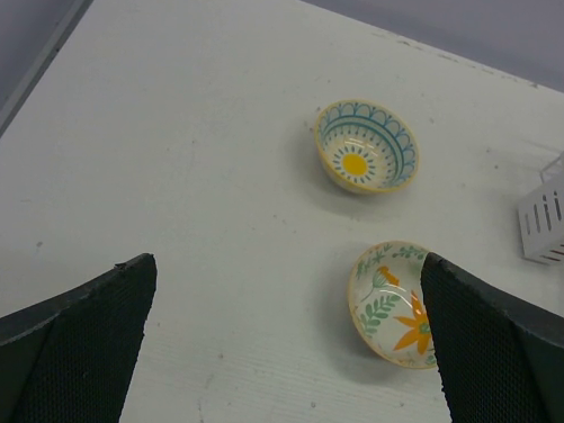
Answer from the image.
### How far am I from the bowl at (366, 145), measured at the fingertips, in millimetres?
about 406 millimetres

